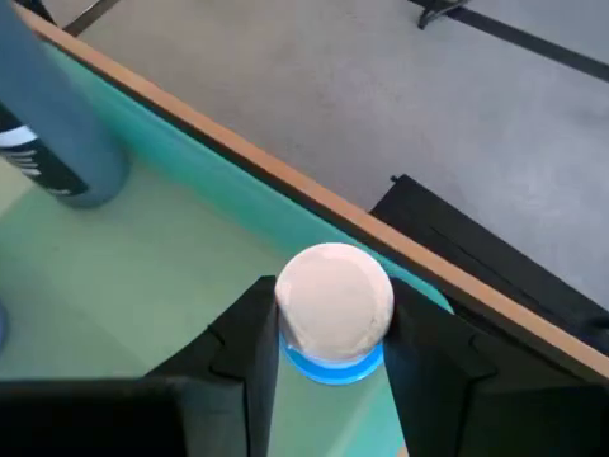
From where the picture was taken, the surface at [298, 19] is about 56.8 inches away.
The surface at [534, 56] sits 53.0 inches from the camera.
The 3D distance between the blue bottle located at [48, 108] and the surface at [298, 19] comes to 56.7 inches.
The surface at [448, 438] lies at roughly 2.7 inches from the camera.
